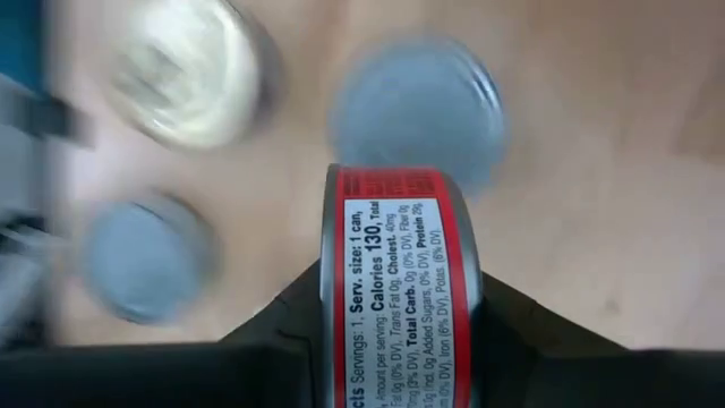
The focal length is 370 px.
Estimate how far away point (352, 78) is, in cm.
21.7
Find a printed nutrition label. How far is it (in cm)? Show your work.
Position in the image: (399, 305)
Opposite edges: (344, 303), (451, 303)
Apparent span = 451 - 344 = 107 px
Physical span ≈ 2.2 cm
Depth = focal length × physical span / apparent span = 370 × 2.2 / 107 = 7.6 cm
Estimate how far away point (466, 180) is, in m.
0.212
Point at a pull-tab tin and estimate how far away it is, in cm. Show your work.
Position in the image: (401, 282)
Opposite edges: (321, 286), (482, 286)
Apparent span = 482 - 321 = 161 px
Physical span ≈ 3.4 cm
Depth = focal length × physical span / apparent span = 370 × 3.4 / 161 = 7.8 cm
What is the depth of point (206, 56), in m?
0.188
